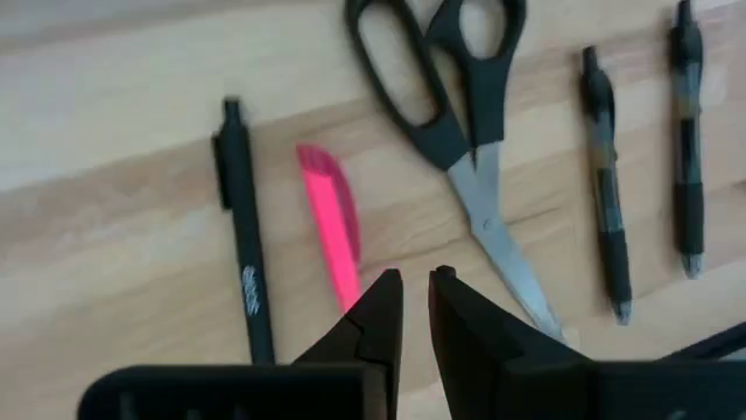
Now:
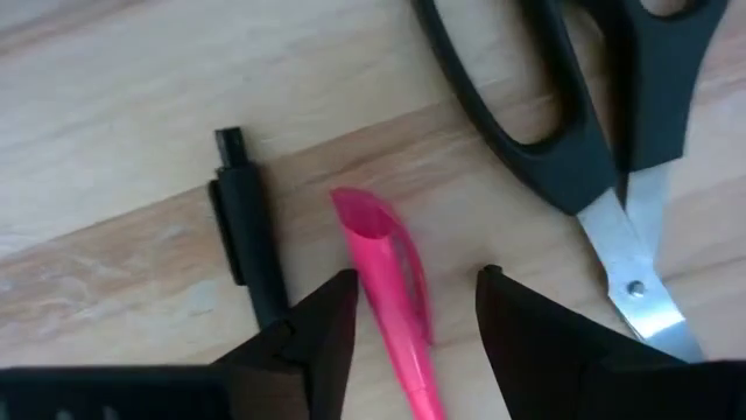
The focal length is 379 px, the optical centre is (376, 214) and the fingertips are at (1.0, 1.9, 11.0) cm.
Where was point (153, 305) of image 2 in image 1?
[153, 228]
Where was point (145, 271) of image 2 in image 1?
[150, 200]
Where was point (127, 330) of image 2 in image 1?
[128, 248]
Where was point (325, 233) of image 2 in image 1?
[288, 178]
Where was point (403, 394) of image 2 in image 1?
[336, 297]
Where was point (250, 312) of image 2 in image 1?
[229, 235]
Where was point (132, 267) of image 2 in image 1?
[140, 197]
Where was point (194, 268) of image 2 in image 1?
[189, 200]
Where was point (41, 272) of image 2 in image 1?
[64, 197]
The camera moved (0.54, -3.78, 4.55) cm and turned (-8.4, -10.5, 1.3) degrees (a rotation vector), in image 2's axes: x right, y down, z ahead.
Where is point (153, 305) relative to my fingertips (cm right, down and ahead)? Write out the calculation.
Match in image 1: (153, 228)
Lens distortion: small
With the camera's turn undone = (153, 228) rotated by (8.4, 10.5, -1.3) degrees = (237, 177)
Shift in y = 177 - 305 = -128 px
Pixels from centre = 177 - 214 = -37 px
Depth = (focal length * move down - pixels from centre * move ahead) / shift = (379 * (-3.78) - (-37) * 4.55) / (-128) = (-1432.62 - (-168.35)) / (-128) = -1264.27 / (-128) = 9.9 cm
Right of the camera = (x - centre x) * depth / focal length = (153 - 376) * 9.9 / 379 = -5.8 cm
Down from the camera = (y - centre y) * depth / focal length = (305 - 214) * 9.9 / 379 = 2.4 cm
From the fingertips = (right, down, depth) - fingertips = (-5.8, 2.4, 9.9) - (1.0, 1.9, 11.0) = (-6.8, 0.5, -1.1) cm
If I closed now, would that point be between the fingertips? no
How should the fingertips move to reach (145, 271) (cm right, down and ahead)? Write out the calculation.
Match in image 1: (150, 200)
Lens distortion: small
With the camera's turn undone = (150, 200) rotated by (8.4, 10.5, -1.3) degrees = (233, 151)
Shift in y = 151 - 271 = -120 px
Pixels from centre = 151 - 214 = -63 px
Depth = (focal length * move down - pixels from centre * move ahead) / shift = (379 * (-3.78) - (-63) * 4.55) / (-120) = (-1432.62 - (-286.65)) / (-120) = -1145.97 / (-120) = 9.5 cm
Right of the camera = (x - centre x) * depth / focal length = (145 - 376) * 9.5 / 379 = -5.8 cm
Down from the camera = (y - centre y) * depth / focal length = (271 - 214) * 9.5 / 379 = 1.4 cm
From the fingertips = (right, down, depth) - fingertips = (-5.8, 1.4, 9.5) - (1.0, 1.9, 11.0) = (-6.8, -0.5, -1.5) cm
If I closed now, would that point be between the fingertips? no
